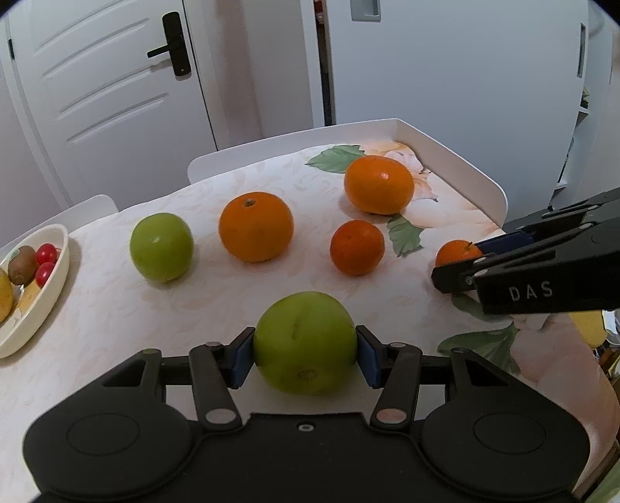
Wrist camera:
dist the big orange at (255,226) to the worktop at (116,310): 13.9 centimeters
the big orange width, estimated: 5.7 centimeters
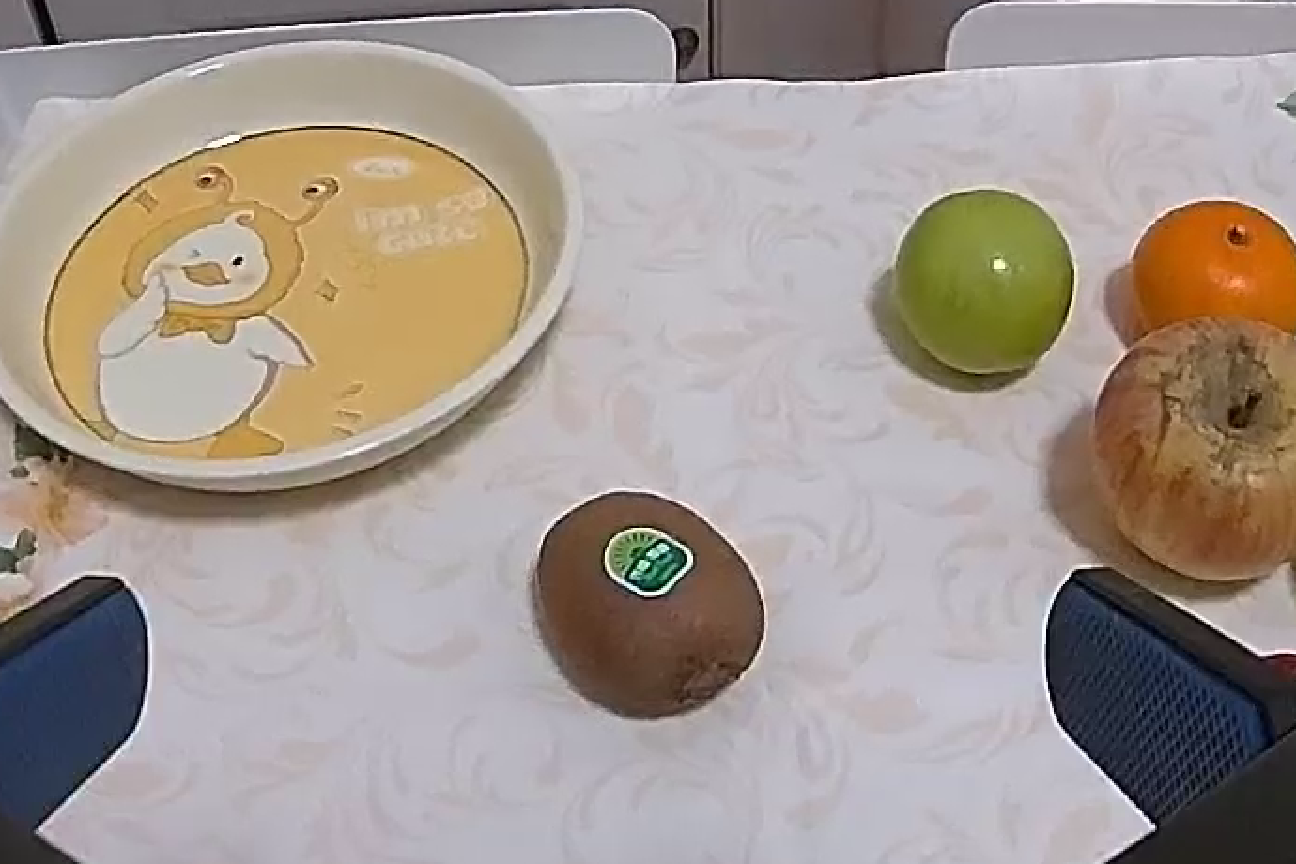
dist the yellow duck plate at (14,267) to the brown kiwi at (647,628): 24.9 centimeters
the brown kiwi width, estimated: 5.3 centimeters
